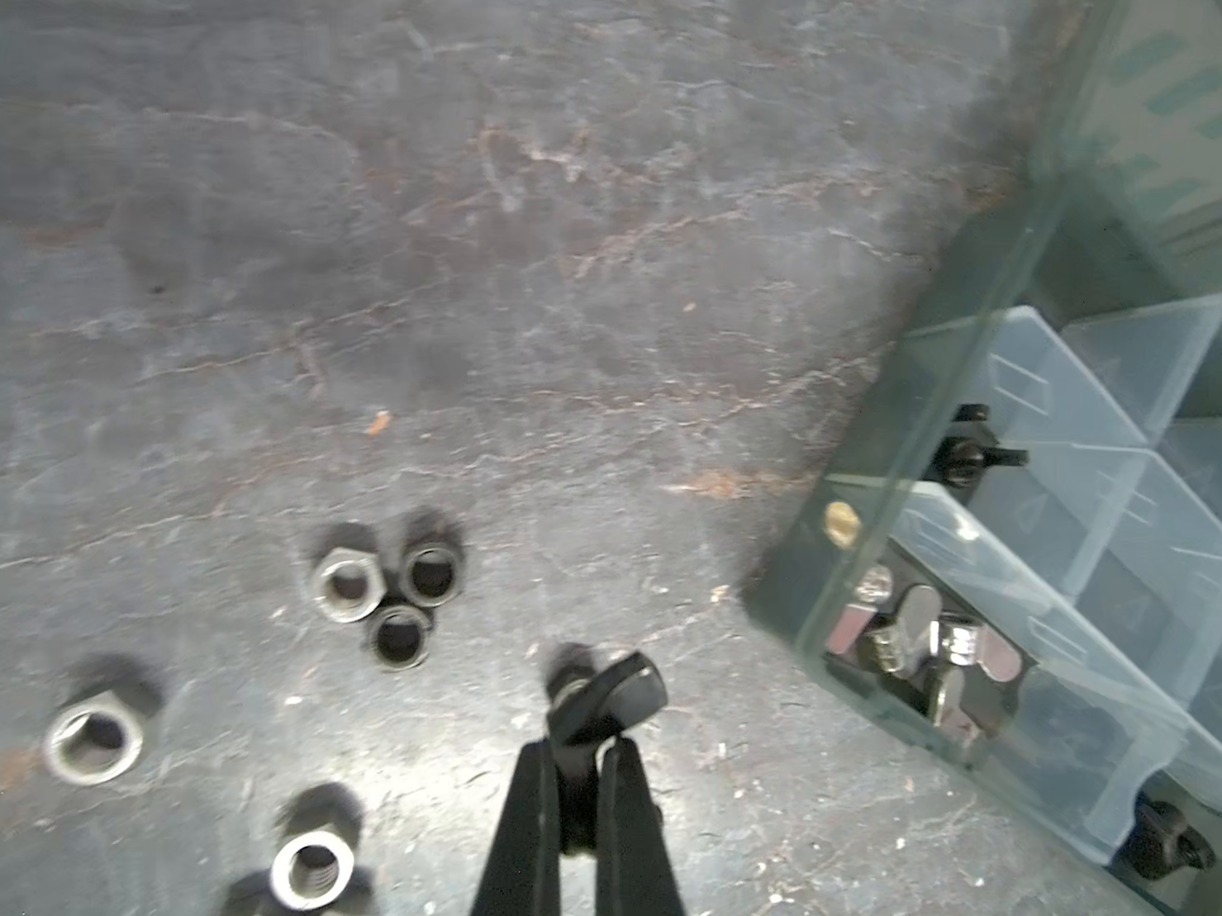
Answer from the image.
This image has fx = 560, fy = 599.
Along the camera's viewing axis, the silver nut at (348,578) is 18.4 cm out.
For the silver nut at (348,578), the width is 2.2 cm.
